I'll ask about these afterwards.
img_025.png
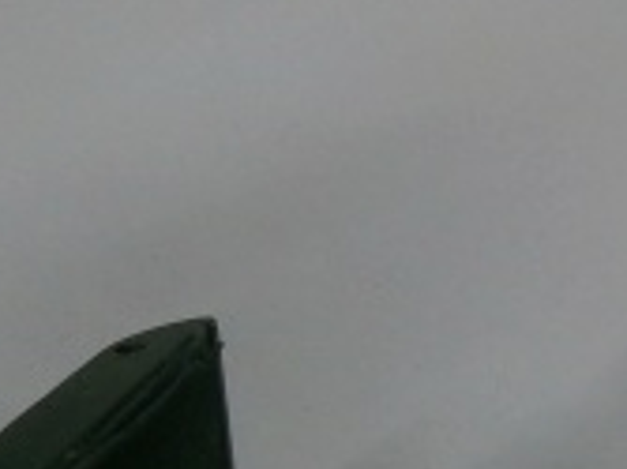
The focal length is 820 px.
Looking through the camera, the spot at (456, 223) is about 0.160 m away.
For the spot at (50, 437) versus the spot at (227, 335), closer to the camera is the spot at (50, 437).
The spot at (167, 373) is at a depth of 0.082 m.
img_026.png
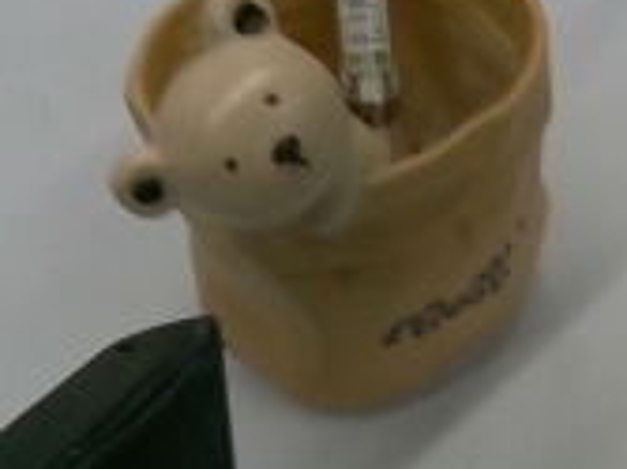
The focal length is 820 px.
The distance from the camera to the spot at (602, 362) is 0.190 m.
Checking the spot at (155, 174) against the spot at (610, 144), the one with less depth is the spot at (155, 174).
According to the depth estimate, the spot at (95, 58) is 0.282 m from the camera.
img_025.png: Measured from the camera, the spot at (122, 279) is 0.157 m away.
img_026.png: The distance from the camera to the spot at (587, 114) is 0.235 m.
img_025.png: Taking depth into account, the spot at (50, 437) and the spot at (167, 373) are 0.014 m apart.
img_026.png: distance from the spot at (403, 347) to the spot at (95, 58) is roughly 0.159 m
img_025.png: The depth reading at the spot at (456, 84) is 0.184 m.
